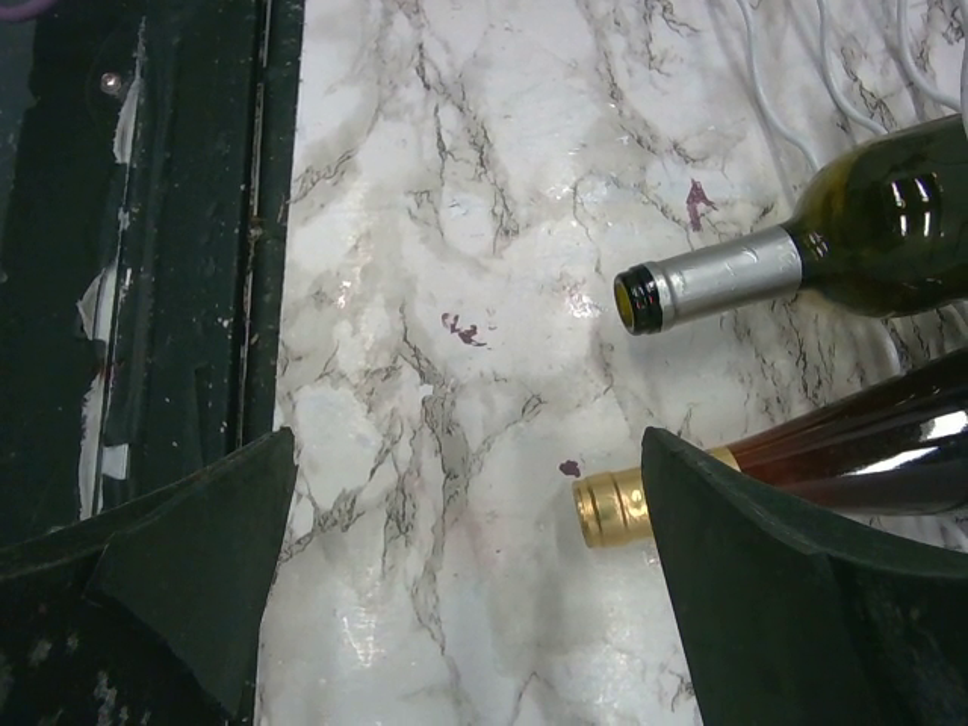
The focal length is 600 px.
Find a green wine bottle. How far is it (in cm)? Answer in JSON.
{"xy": [874, 235], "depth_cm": 22.4}
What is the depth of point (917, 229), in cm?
22.1
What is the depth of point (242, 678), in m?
0.119
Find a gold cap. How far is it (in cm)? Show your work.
Position in the image: (610, 499)
Endpoints: (604, 472), (619, 545)
Size in the image = √((619 − 604)² + (545 − 472)²) = 75 px
Real size ≈ 2.8 cm
Depth = focal length × real size ÷ size in the image = 600 × 2.8 ÷ 75 = 22.4 cm
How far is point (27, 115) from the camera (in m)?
0.319
